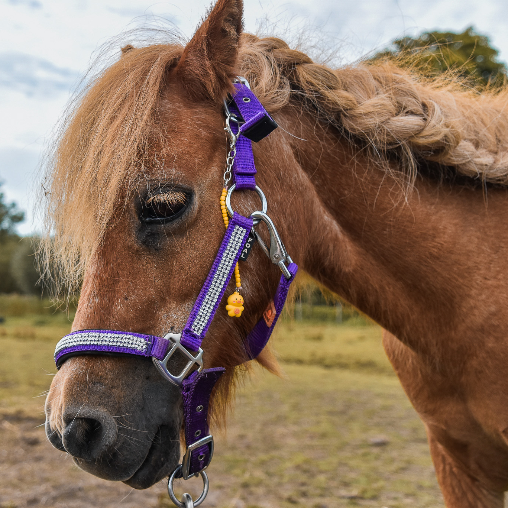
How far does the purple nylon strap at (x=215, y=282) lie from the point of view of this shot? Approx. 18.2 inches
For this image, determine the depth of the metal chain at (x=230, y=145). Approx. 19.3 inches
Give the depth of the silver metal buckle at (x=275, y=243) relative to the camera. Approx. 19.4 inches
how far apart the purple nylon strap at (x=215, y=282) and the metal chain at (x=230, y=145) Approx. 5.2 inches
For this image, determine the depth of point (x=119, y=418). Approx. 17.4 inches
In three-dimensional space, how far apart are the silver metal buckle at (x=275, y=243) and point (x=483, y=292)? Approx. 9.1 inches
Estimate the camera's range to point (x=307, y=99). Approx. 21.9 inches
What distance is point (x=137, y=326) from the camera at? Approx. 17.8 inches
